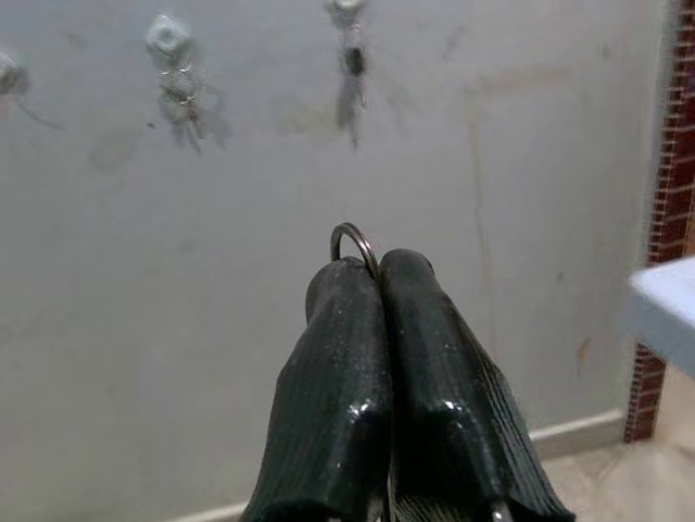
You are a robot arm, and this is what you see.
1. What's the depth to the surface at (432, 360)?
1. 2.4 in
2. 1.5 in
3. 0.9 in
1
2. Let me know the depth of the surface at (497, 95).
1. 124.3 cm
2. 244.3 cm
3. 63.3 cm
3
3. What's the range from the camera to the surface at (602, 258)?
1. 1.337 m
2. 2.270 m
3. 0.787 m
3
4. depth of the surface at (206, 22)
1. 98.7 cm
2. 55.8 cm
2
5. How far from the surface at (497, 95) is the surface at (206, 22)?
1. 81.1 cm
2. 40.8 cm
2
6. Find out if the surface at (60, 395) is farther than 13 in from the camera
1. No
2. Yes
2
